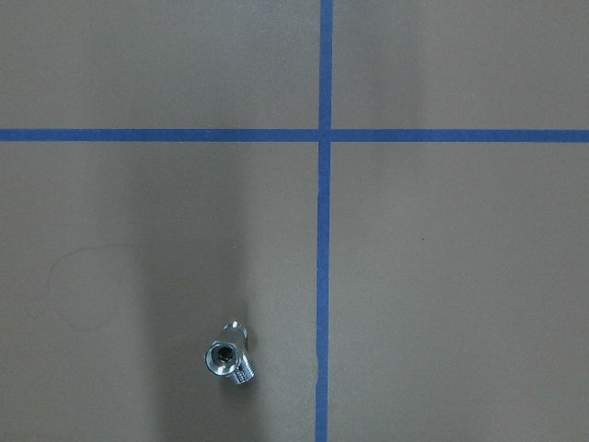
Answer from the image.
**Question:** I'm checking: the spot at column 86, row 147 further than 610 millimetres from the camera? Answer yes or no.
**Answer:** no

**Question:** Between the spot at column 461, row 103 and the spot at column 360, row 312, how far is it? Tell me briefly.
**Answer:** Best guess: 188 millimetres.

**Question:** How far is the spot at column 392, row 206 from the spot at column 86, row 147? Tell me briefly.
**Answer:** Looks like 254 millimetres.

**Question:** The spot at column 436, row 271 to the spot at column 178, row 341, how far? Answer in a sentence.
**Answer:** My estimate is 222 millimetres.

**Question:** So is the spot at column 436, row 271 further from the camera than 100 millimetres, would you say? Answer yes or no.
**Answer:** yes

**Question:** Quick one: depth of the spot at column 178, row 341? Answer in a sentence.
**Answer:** Its depth is about 355 millimetres.

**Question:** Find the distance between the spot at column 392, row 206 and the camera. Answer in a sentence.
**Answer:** It's roughly 345 millimetres from the lens.

